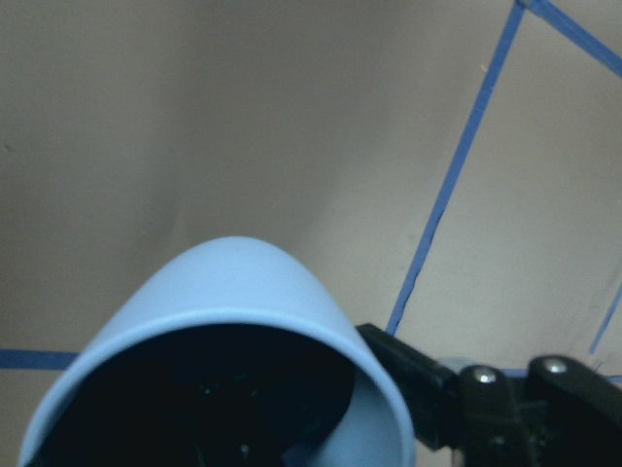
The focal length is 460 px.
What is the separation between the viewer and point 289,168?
0.737 ft

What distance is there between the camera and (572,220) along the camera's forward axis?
1.109 feet

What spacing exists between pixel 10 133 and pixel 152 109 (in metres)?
0.052

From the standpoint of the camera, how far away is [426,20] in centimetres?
23.0

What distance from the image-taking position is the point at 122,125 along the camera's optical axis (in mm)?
186

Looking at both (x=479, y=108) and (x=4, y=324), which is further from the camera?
(x=479, y=108)

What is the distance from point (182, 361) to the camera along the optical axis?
6.69 inches

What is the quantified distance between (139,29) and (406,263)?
0.189m

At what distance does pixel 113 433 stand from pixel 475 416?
0.245ft

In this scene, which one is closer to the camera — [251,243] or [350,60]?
[251,243]

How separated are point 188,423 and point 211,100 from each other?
0.463ft

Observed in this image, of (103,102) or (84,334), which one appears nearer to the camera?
(103,102)

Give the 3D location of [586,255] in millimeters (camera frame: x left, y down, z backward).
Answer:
(-213, 19, -361)

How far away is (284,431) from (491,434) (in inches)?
1.51

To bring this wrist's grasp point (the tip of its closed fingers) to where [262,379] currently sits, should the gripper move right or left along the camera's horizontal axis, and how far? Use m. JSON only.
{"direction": "left", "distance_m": 0.025}

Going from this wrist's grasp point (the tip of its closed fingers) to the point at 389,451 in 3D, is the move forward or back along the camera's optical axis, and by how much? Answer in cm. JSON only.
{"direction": "back", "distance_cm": 2.4}

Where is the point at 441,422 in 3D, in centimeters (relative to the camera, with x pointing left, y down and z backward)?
(-2.4, 3.7, -8.7)

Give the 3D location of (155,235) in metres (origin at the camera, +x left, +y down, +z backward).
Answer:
(0.075, 0.002, -0.207)

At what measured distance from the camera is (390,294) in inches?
11.15

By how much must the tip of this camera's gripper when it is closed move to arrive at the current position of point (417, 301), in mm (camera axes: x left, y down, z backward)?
(-53, 6, -137)

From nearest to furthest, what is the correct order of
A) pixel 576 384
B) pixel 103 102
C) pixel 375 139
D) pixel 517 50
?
pixel 576 384 < pixel 103 102 < pixel 375 139 < pixel 517 50

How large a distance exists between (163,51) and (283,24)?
0.174ft

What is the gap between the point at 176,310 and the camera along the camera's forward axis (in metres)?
0.107

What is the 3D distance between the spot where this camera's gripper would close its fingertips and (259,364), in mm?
39

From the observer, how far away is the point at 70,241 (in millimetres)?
193

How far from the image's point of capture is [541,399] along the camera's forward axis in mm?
103

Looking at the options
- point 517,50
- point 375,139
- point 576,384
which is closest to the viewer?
point 576,384
